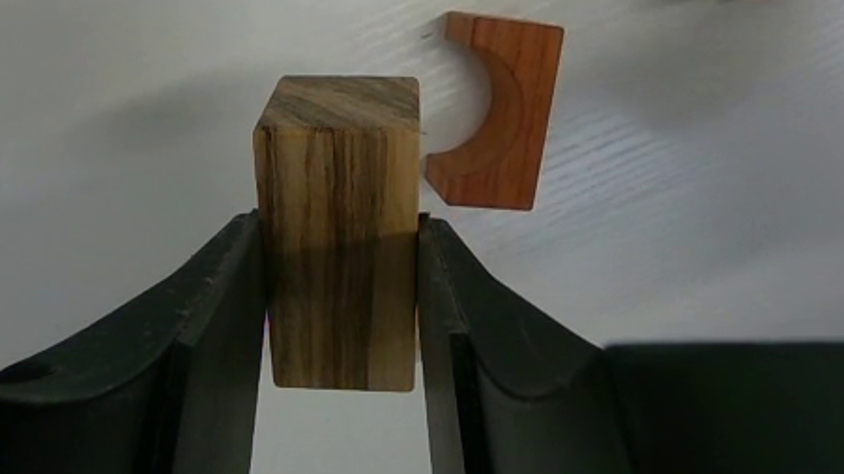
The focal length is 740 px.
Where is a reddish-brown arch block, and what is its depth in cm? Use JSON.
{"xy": [489, 173], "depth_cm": 23.5}
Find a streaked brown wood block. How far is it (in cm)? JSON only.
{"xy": [335, 139], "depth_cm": 12.9}
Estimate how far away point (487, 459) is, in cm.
6.3
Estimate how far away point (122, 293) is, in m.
0.248
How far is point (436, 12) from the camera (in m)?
0.246
